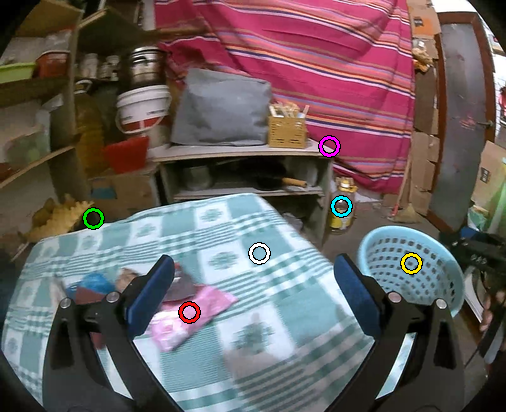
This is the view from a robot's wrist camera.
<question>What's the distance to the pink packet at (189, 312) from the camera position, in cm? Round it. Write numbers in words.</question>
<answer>Twenty centimetres</answer>
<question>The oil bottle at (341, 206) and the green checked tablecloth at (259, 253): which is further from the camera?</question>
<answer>The oil bottle</answer>
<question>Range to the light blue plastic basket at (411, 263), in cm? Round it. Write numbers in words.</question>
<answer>Thirty-three centimetres</answer>
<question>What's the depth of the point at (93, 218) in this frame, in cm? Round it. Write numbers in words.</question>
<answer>Sixty-seven centimetres</answer>
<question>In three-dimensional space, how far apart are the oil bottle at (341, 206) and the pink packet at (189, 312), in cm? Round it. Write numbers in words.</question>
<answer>One hundred ten centimetres</answer>
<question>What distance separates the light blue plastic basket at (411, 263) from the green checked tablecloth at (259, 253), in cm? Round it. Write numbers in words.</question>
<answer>Thirty-seven centimetres</answer>
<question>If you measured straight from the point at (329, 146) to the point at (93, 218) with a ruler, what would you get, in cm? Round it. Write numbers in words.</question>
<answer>One hundred thirty-six centimetres</answer>
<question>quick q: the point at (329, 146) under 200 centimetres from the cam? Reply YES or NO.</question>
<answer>YES</answer>
